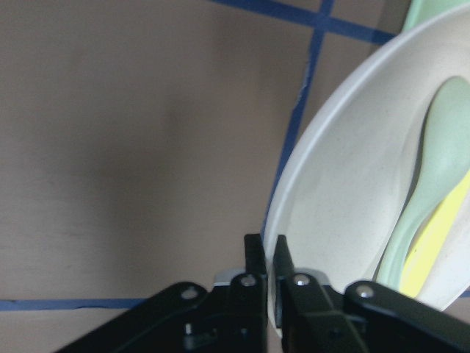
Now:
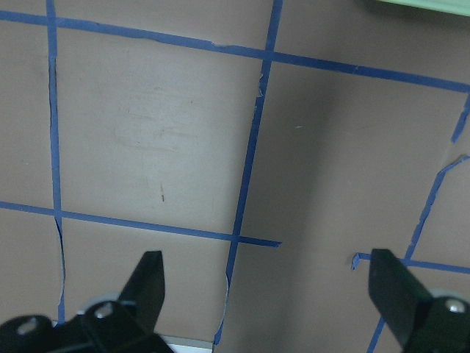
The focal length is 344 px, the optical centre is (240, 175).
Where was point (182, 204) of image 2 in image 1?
out of view
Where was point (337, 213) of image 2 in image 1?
out of view
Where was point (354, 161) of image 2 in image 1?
out of view
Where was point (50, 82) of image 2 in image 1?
out of view
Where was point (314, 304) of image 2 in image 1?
out of view
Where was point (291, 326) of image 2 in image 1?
out of view
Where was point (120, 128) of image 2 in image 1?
out of view
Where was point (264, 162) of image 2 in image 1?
out of view
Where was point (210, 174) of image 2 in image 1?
out of view
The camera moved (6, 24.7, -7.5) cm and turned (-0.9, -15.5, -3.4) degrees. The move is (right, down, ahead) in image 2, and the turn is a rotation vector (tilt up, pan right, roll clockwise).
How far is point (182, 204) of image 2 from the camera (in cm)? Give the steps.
In image 1: out of view, so can't triangulate
Depth ~ 44.9 cm
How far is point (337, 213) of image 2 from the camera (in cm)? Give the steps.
In image 1: out of view, so can't triangulate
Depth ~ 45.2 cm
